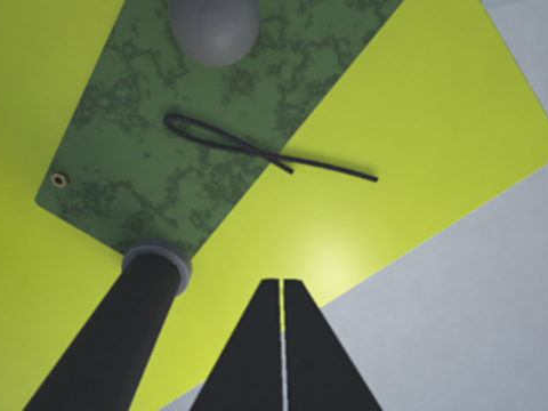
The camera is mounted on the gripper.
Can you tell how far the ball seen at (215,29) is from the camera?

0.22 meters

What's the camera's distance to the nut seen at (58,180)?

0.35 meters

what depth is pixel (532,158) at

0.34 meters

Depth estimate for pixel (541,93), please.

1.20 meters

